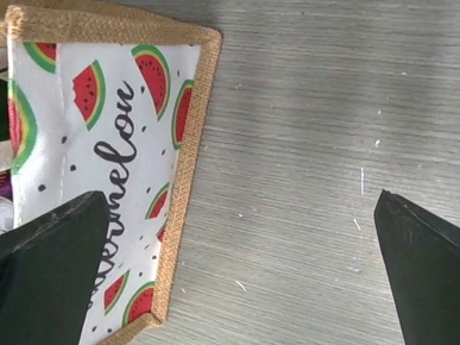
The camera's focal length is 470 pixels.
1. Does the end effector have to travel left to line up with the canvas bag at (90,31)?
yes
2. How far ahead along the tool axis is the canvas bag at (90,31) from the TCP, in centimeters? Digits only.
9.2
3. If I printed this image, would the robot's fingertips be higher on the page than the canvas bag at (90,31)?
no
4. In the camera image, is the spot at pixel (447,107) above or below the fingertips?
above
